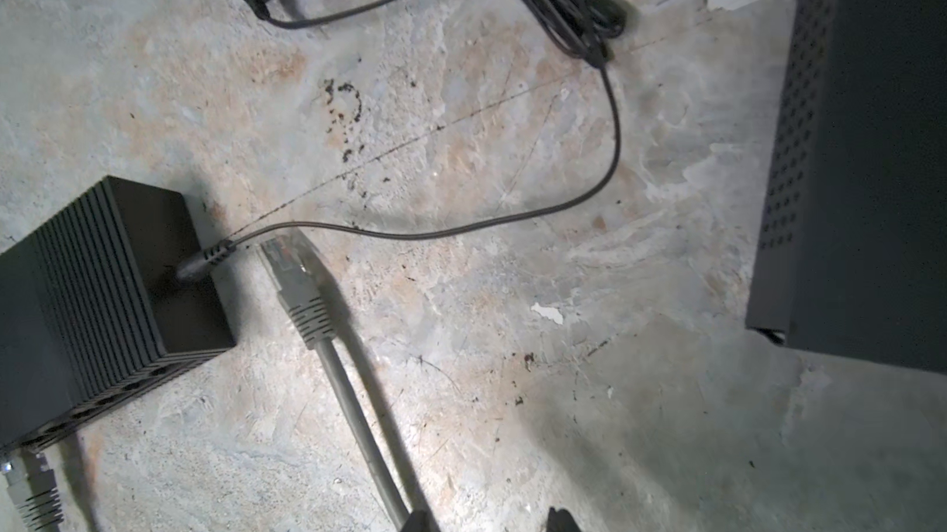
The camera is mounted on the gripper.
Q1. To measure how far the barrel plug @ (207, 258) is from the gripper, holding the tape's zero end at the barrel plug @ (207, 258), which way would the tape run as seen from the camera, left or right?
A1. Right.

Q2. To centre the barrel plug @ (207, 258) in the shot, which way should the camera pan, left or right?
A2. Left.

